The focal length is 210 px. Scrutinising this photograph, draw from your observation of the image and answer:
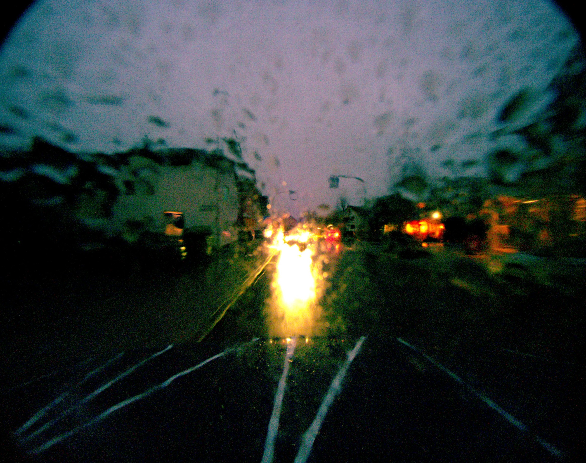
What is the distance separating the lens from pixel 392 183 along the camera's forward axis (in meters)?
12.4

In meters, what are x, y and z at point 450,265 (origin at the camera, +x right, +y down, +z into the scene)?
(6.81, 1.37, 8.98)

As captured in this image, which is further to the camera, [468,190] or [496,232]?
[468,190]

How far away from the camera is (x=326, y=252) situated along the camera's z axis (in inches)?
594

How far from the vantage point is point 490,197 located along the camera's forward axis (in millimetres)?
10715

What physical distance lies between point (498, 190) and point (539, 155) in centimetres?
185

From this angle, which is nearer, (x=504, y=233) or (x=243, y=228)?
(x=504, y=233)

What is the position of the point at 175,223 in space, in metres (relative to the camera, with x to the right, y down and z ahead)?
(-5.76, -0.48, 9.99)

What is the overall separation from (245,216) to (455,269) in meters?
23.4

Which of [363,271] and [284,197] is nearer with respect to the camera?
[363,271]

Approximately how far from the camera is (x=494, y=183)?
10651mm

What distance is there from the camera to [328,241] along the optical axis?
29350 millimetres

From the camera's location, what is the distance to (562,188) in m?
8.30

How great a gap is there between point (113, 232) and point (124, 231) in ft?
2.23

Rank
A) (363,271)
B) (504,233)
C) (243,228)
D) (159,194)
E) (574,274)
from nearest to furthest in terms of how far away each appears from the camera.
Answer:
(574,274), (363,271), (504,233), (159,194), (243,228)

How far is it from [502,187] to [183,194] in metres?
18.8

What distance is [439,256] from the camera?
38.4ft

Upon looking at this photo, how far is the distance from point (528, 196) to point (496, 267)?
5808 mm

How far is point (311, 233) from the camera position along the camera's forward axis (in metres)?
48.5

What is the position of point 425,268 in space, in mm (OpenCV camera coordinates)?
(5514, 1447, 8644)

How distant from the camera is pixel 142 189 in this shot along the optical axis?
47.9 feet

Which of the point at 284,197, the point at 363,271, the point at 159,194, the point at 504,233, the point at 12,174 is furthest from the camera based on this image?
the point at 284,197

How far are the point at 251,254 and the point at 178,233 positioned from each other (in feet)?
13.3
